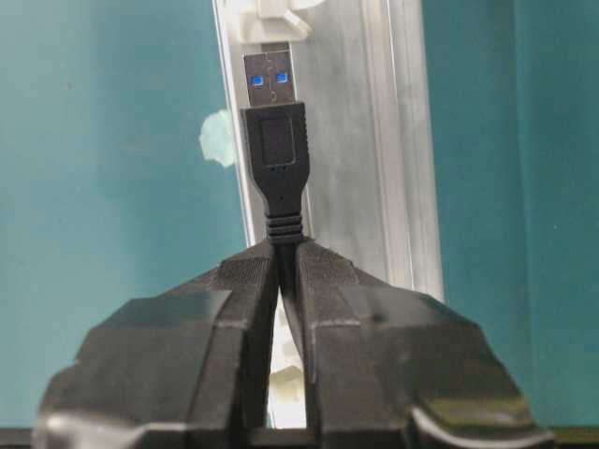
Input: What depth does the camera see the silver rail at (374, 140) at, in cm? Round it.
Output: About 19 cm from the camera.
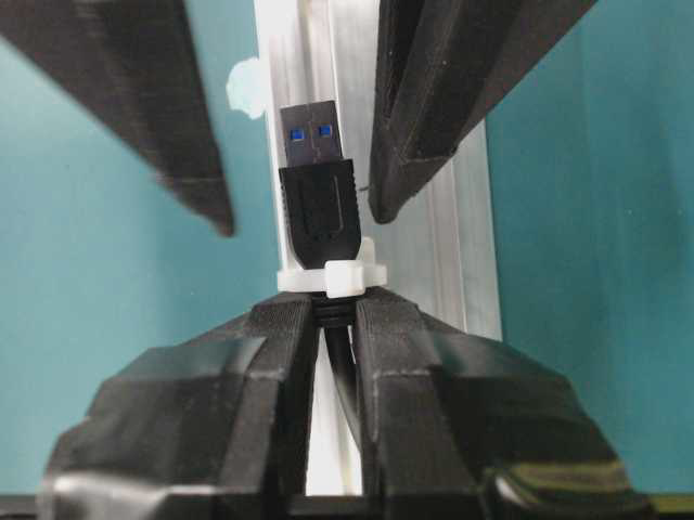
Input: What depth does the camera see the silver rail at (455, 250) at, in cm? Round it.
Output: About 20 cm from the camera.
